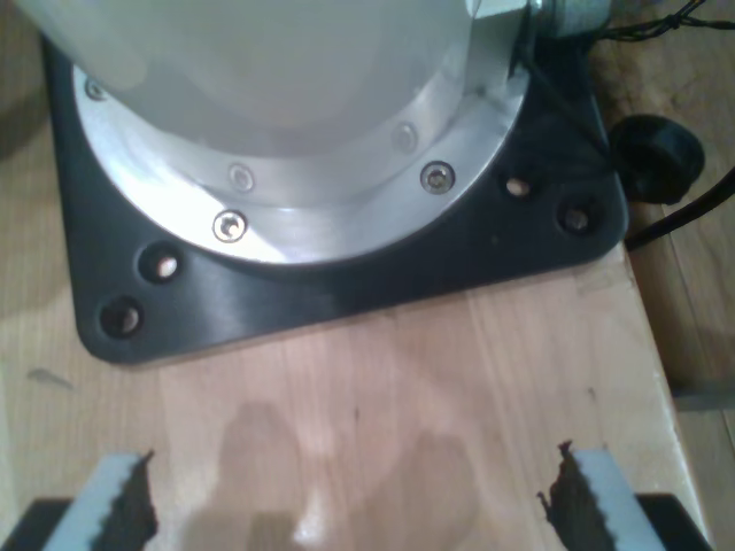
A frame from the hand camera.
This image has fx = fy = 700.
i need the depth for pixel (x=222, y=495)
A rough figure will do.
around 180 millimeters
What is the distance between the camera and the desk near (x=379, y=389)? A rough figure will do.
around 183 millimeters
Give the depth of pixel (x=113, y=338) relative to the camera. A rough figure will do.
around 186 millimeters
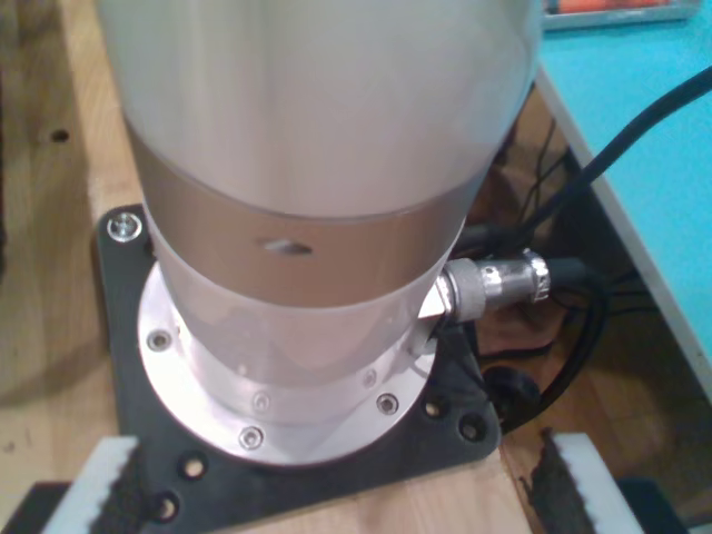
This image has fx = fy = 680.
i need the depth for pixel (x=95, y=284)
A rough figure will do.
around 295 millimeters
What is the distance between the camera and pixel (x=253, y=95)? A rough figure will do.
around 116 millimeters
Give the depth of pixel (x=416, y=461) relative to the camera. A rough figure will do.
around 270 millimeters
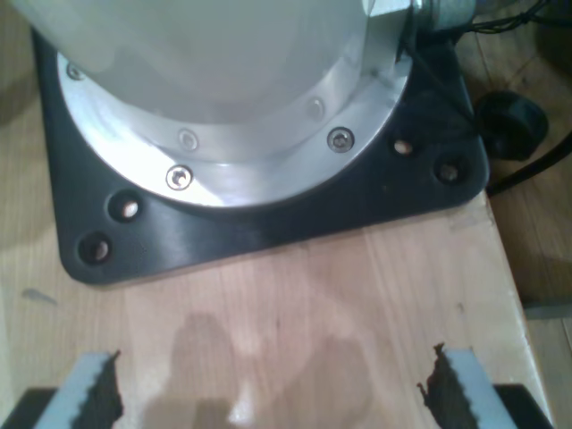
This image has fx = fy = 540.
i need the depth for the black base plate near (x=269, y=233)
A rough figure will do.
around 185 millimeters
What is the distance between the camera and pixel (x=424, y=283)? A rough figure will do.
around 182 millimeters
Give the depth of pixel (x=57, y=74) relative to the camera. A rough figure will do.
around 201 millimeters
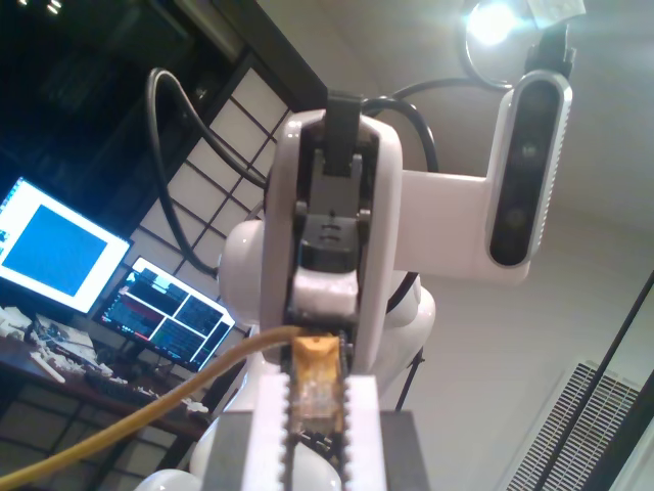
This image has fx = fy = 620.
i need the depth for pixel (x=515, y=312)
A rough figure will do.
around 2957 millimeters
What is the distance between the camera and pixel (x=595, y=159)? A rough figure will do.
around 2465 millimeters
Give the depth of pixel (x=43, y=58) relative to the camera. A rough figure will do.
around 2232 millimeters
